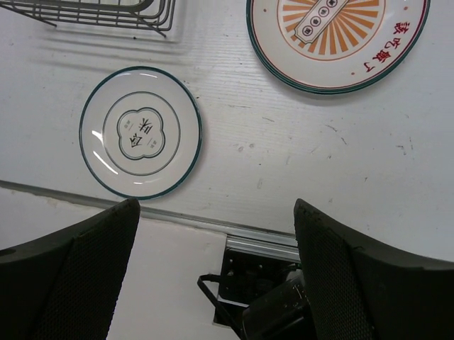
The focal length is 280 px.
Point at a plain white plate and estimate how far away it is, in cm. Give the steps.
Position in the image: (140, 130)
Endpoints: (140, 66), (140, 197)
Span in pixels = 197 - 66 = 131 px
Physical span ≈ 18.0 cm
Distance = focal length · physical span / span in pixels = 280 · 18.0 / 131 = 38.5 cm
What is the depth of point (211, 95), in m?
0.372
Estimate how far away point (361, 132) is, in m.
0.342
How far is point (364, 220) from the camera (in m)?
0.348
